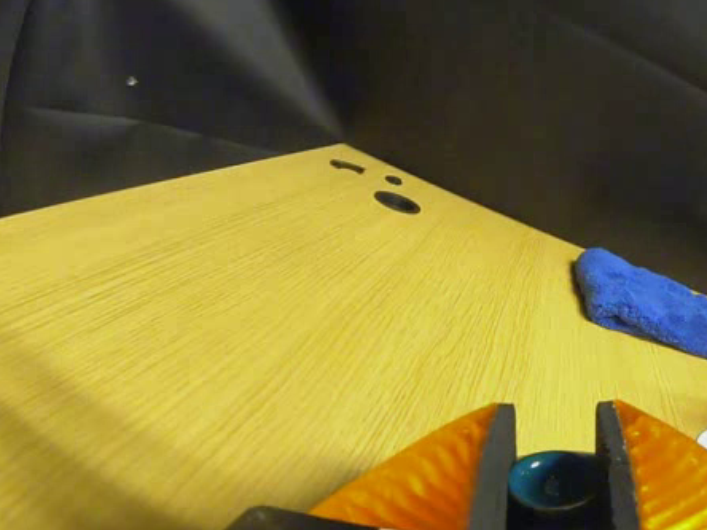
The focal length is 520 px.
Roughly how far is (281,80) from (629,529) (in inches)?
25.74

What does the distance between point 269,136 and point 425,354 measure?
0.463 m

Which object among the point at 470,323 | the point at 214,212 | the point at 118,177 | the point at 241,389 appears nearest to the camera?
the point at 241,389

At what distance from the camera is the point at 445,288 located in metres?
0.401

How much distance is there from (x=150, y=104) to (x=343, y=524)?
2.103 ft

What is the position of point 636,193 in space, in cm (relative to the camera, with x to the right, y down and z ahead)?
(33.2, -9.3, 52.9)

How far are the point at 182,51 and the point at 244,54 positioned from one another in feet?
0.278

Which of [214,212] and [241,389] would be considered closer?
[241,389]

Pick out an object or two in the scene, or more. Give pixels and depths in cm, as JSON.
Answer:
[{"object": "pale wooden table", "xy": [177, 339], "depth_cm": 24.6}, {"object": "dark teacup lid", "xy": [556, 486], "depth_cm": 11.3}]

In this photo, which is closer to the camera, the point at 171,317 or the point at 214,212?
the point at 171,317

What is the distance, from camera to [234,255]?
0.345m

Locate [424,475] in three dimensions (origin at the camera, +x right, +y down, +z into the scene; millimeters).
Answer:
(12, 56, 111)

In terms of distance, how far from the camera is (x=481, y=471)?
0.356 feet

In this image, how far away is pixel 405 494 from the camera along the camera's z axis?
10.3 cm

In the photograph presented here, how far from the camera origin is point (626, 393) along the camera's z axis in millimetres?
309

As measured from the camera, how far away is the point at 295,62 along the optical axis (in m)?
0.614

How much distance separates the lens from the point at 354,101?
625 mm

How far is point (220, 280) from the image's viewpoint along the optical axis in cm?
30.9
